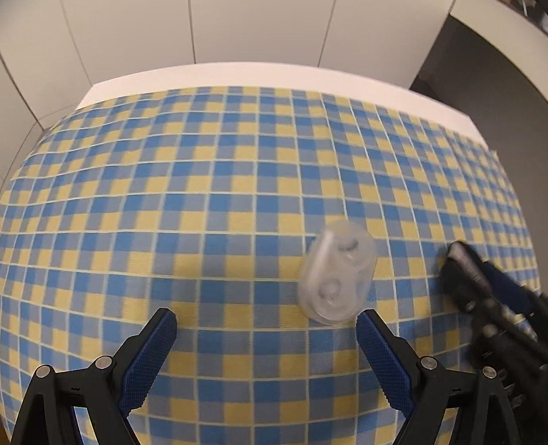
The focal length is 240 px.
What is the distance between the camera and point (420, 112)?
218 millimeters
Length of the straight line joining point (420, 112) and point (75, 337)?
360 millimeters
Camera-to-point (186, 303) range?
111 millimeters
